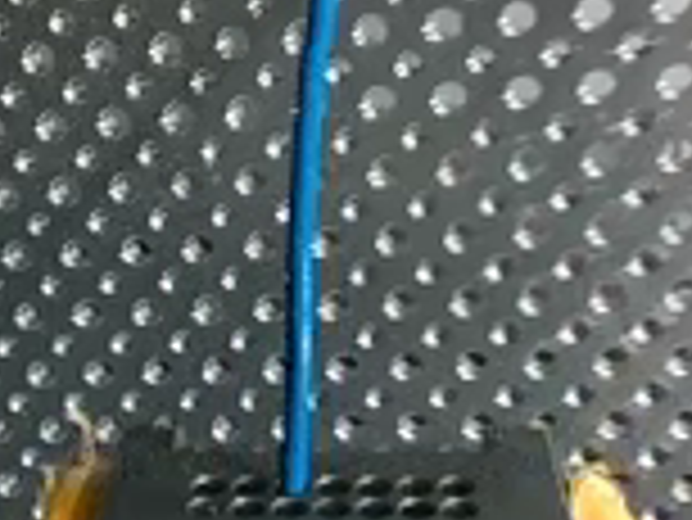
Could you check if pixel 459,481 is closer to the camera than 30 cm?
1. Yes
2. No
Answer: 1
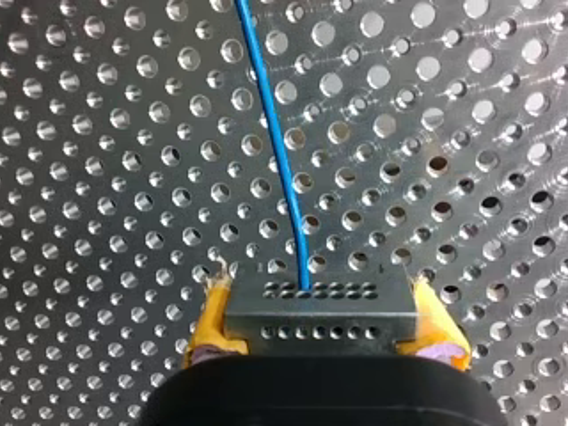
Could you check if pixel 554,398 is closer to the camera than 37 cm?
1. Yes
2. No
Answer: 1
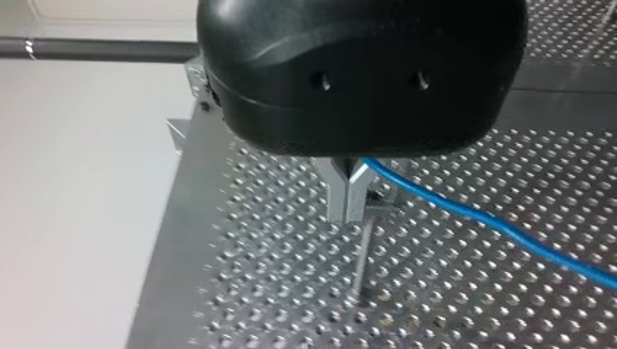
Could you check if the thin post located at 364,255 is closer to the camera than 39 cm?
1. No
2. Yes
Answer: 2
